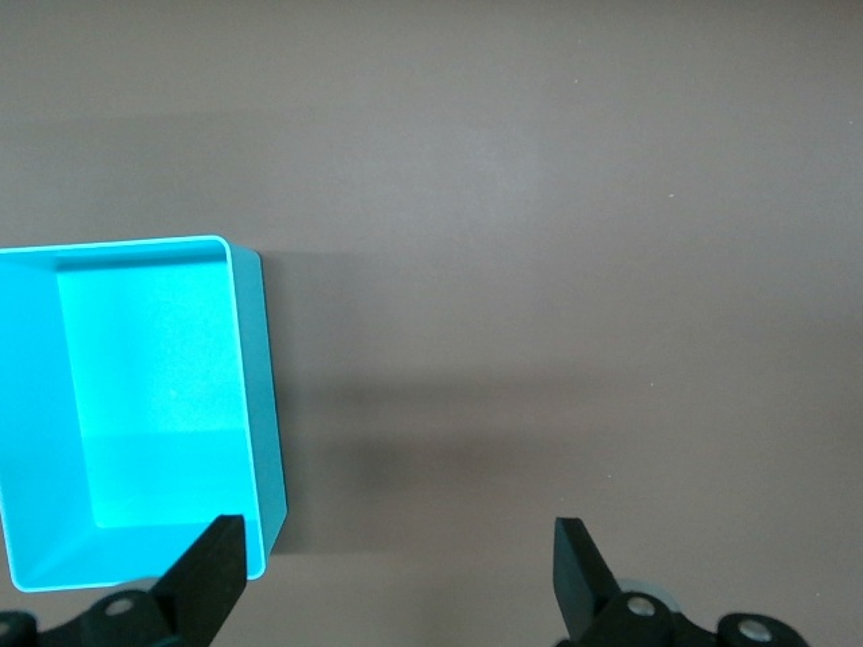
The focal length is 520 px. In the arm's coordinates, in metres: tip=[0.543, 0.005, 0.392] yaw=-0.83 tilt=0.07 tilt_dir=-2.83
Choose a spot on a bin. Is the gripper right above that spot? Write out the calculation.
Bin: pixel (262, 403)
Spot straight below the gripper: (435, 337)
Offset right in the image ~ -0.167 m
Offset up in the image ~ -0.056 m
Image right, in the arm's axes = (cos(yaw), sin(yaw)) = (cos(-0.83), sin(-0.83)) = (0.675, -0.738)
Image up, in the arm's axes = (-sin(yaw), cos(yaw)) = (0.738, 0.675)
Move = offset right * image right + offset up * image up = -0.167 * (0.675, -0.738) + (-0.056) * (0.738, 0.675) = (-0.154, 0.085) m
Goal = tip + move = (0.543, 0.005) + (-0.154, 0.085) = (0.389, 0.090) m
Distance to move = sqrt((-0.154)**2 + 0.085**2) = 0.176 m
Lined up (within 0.02 m)? 0.176 >= 0.02, so no
